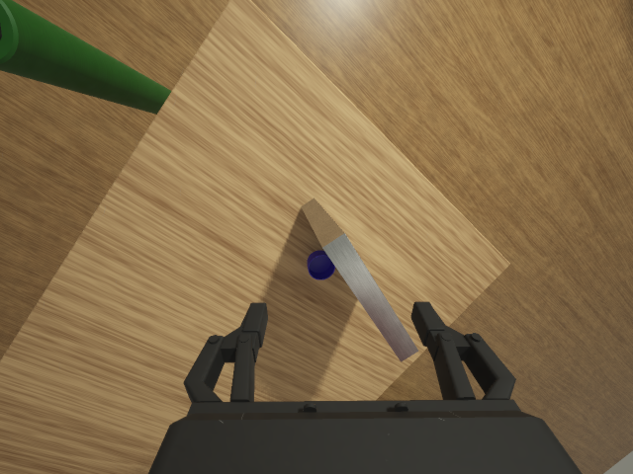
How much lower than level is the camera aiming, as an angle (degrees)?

69°

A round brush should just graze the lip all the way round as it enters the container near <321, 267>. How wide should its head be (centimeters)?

5cm

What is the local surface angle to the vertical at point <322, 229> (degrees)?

0°

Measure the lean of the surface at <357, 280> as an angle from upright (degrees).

90°

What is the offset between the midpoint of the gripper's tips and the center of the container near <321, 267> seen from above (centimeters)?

13cm

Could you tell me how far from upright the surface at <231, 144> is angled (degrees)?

90°

